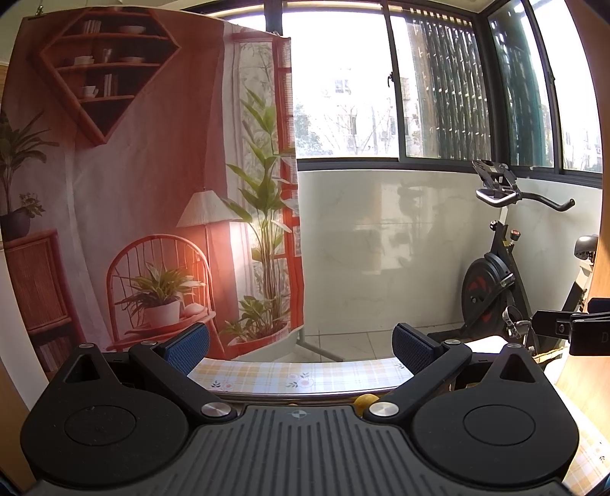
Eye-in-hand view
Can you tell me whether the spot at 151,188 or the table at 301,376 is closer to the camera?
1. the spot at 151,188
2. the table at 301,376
2
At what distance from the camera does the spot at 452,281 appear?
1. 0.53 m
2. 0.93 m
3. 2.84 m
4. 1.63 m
4
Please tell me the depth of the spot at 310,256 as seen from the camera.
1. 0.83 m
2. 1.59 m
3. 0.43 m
2
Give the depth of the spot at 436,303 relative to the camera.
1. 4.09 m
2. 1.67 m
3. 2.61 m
2
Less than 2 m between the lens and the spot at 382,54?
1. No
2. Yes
2
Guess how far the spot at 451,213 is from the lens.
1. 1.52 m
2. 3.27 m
1
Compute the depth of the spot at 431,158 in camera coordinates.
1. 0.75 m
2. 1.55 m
2
